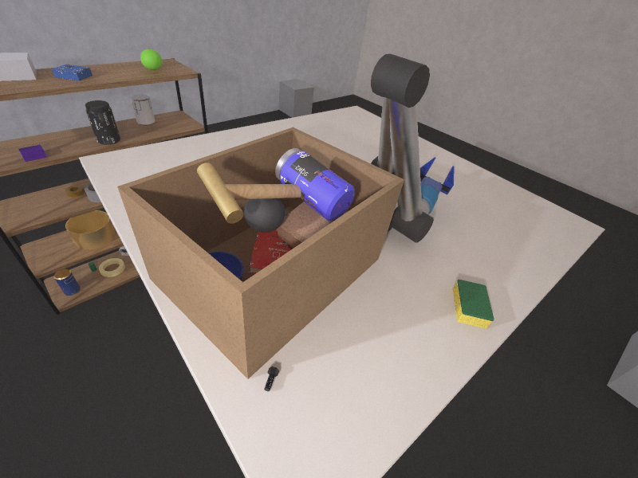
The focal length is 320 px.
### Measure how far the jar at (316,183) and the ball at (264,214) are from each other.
10.7 cm

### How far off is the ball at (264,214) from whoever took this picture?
55.8 cm

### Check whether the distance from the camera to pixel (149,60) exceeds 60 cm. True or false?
true

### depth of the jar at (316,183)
57.5 cm

